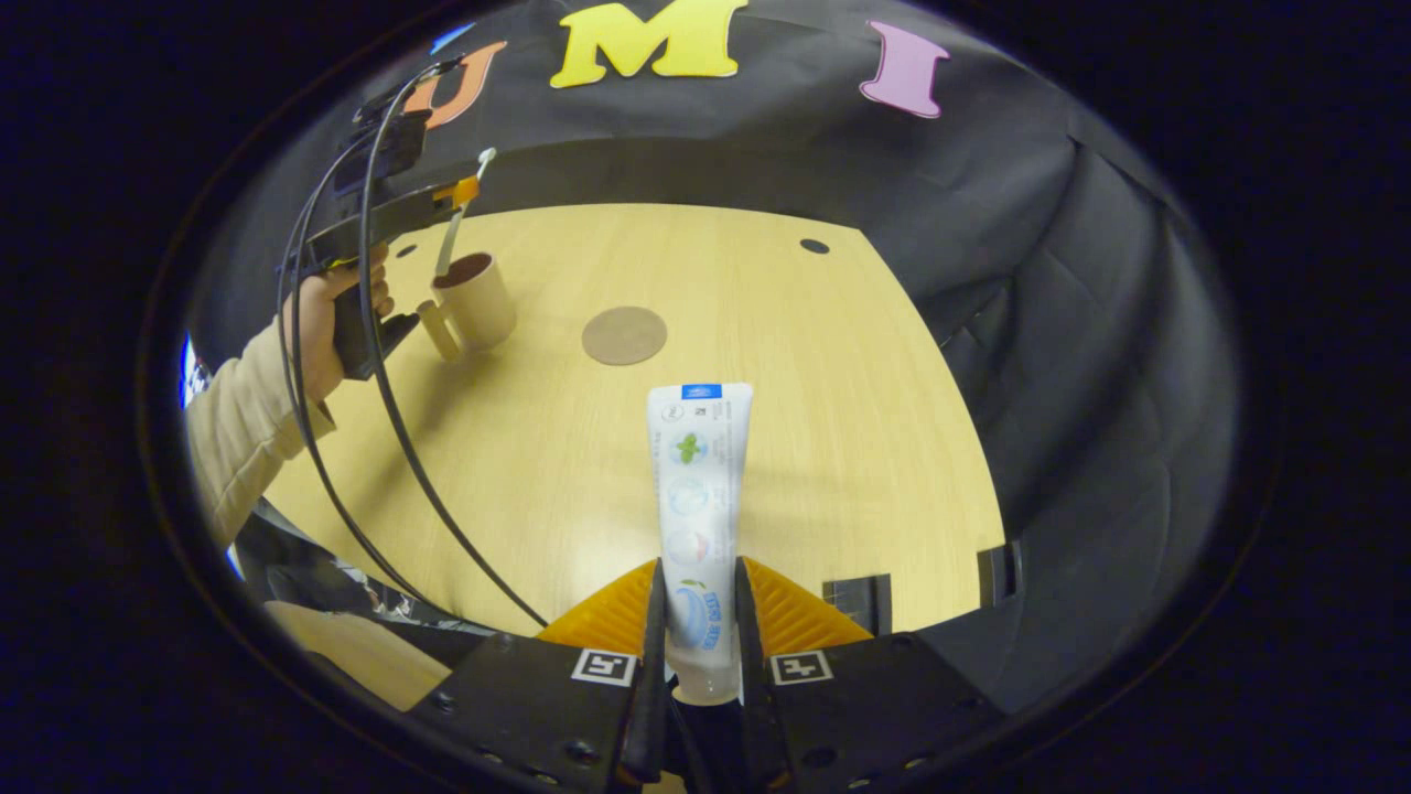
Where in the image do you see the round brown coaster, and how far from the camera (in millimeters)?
(x=624, y=334), 374 millimetres
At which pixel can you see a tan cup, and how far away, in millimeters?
(x=474, y=298), 279 millimetres
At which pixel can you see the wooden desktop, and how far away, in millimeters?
(x=529, y=441), 292 millimetres
